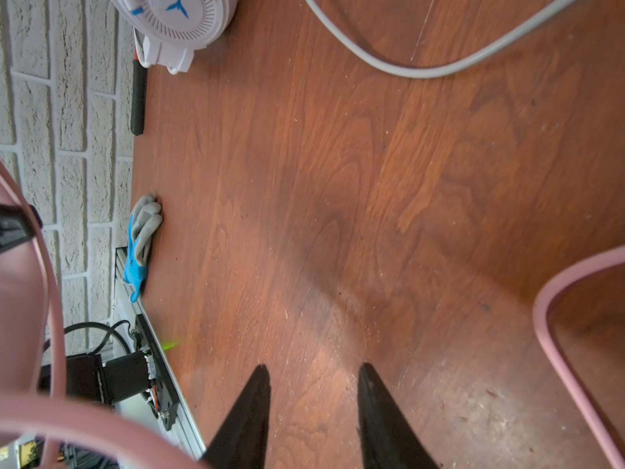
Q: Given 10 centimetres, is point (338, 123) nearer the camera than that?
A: no
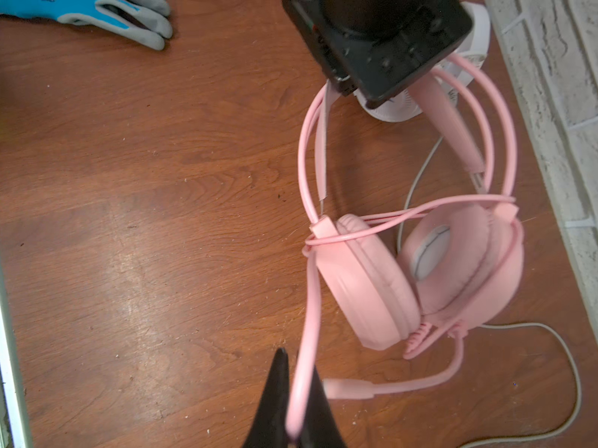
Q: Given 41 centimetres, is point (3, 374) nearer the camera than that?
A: yes
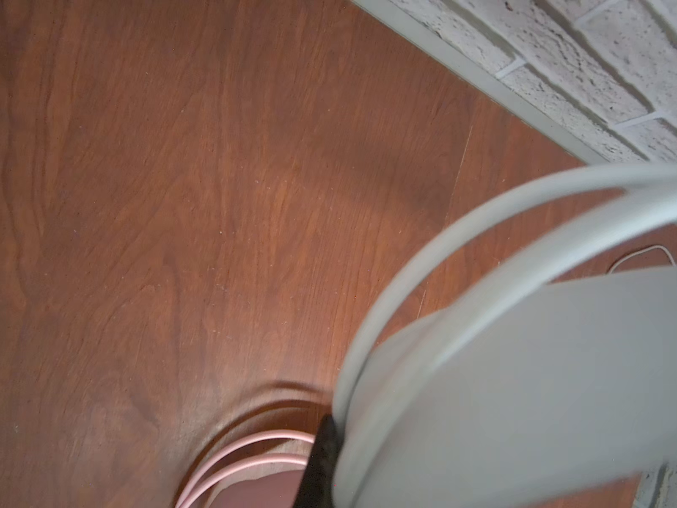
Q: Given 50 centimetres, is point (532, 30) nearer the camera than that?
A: yes
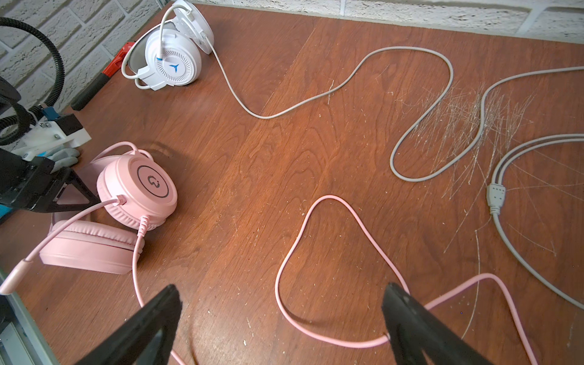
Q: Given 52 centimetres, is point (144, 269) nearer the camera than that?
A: yes
